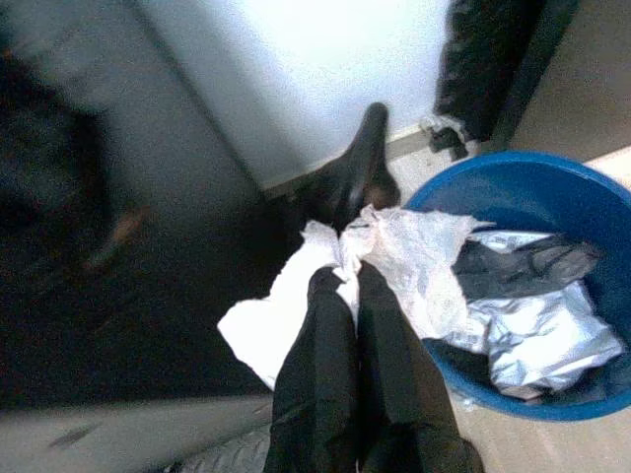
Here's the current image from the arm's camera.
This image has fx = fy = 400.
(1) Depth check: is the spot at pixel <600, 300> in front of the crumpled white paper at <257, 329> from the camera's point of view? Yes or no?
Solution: no
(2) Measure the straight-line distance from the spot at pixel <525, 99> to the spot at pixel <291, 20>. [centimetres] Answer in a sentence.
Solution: Measured in 3D, the distance from the spot at pixel <525, 99> to the spot at pixel <291, 20> is 32.4 cm.
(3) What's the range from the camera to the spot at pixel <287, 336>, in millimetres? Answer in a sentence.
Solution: The spot at pixel <287, 336> sits 120 mm from the camera.
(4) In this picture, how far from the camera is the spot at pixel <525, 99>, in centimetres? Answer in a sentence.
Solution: The spot at pixel <525, 99> lies at roughly 52.6 cm from the camera.
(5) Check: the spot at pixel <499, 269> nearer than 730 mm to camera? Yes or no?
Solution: yes
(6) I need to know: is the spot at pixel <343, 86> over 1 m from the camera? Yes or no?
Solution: no
